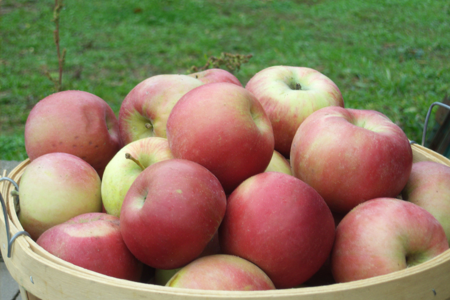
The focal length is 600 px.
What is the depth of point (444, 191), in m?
0.449
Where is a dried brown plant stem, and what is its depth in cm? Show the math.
Location: (224, 61)
Endpoints: (190, 68), (252, 56)
Apparent size = sqrt((252 - 190)**2 + (68 - 56)**2) = 63 px
Real size ~ 6.8 cm
Depth = focal length * real size / apparent size = 600 * 6.8 / 63 = 64.8 cm
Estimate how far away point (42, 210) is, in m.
0.447
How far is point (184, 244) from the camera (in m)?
0.391
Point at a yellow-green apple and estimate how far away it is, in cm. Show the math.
Location: (351, 156)
Endpoints: (292, 146), (411, 166)
Apparent size = sqrt((411 - 292)**2 + (166 - 146)**2) = 121 px
Real size ~ 8.8 cm
Depth = focal length * real size / apparent size = 600 * 8.8 / 121 = 43.6 cm
